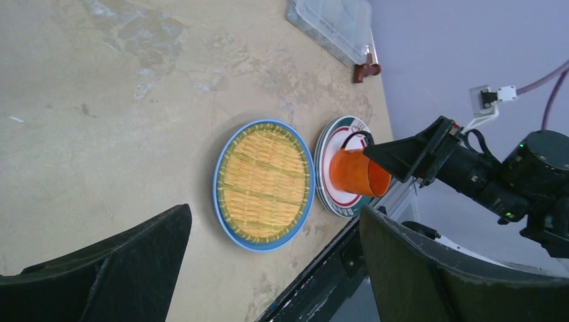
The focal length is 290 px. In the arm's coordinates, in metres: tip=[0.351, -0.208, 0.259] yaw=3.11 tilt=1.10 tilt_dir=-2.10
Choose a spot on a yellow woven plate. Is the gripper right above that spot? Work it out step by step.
Yellow woven plate: pixel (264, 187)
Going straight down, the gripper lands at: (130, 192)
Error right in the image ≈ 0.186 m
Error up in the image ≈ 0.003 m
Image right, in the arm's axes = (cos(yaw), sin(yaw)) = (cos(3.11), sin(3.11)) = (-1.000, 0.032)
Image up, in the arm's axes = (-sin(yaw), cos(yaw)) = (-0.032, -1.000)
Move = error right × image right + error up × image up = 0.186 × (-1.000, 0.032) + 0.003 × (-0.032, -1.000) = (-0.186, 0.003) m
Target = tip + move = (0.351, -0.208) + (-0.186, 0.003) = (0.165, -0.205) m
Distance to move = √((-0.186)² + 0.003²) = 0.186 m
Lined up (within 0.02 m)? 0.186 ≥ 0.02, so no
